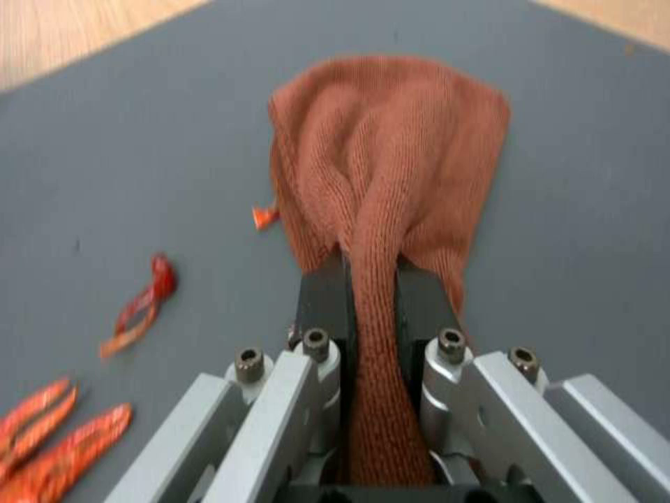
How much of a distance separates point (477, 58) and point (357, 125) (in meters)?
0.133

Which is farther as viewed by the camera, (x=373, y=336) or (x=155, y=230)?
(x=155, y=230)

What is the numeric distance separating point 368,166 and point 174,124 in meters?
0.168

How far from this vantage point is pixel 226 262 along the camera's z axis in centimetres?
18.0

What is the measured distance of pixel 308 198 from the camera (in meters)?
0.154

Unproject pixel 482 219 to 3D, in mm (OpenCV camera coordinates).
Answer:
(73, -13, 170)

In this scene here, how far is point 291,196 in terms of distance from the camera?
169mm

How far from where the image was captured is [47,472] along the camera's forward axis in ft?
0.443

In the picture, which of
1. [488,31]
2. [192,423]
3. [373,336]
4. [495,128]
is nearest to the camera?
[192,423]

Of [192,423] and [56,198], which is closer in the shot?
[192,423]

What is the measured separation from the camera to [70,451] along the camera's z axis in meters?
0.139

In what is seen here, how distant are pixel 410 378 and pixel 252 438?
50mm

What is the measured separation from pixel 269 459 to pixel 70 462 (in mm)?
128

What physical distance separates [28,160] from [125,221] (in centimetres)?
10.6

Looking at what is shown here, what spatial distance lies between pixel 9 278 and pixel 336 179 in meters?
0.191

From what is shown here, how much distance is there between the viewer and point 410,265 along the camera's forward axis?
122 mm

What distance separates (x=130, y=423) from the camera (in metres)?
0.144

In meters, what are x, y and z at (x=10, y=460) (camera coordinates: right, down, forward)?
(-0.132, 0.063, 0.138)

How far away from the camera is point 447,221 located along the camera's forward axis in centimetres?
15.7

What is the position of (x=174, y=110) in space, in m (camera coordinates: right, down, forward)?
(-0.123, -0.081, 0.256)

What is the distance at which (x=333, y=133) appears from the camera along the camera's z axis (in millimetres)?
161

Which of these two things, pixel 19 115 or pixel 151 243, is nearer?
pixel 151 243

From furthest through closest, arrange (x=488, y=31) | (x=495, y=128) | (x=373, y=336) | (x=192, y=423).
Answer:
(x=488, y=31) > (x=495, y=128) > (x=373, y=336) > (x=192, y=423)
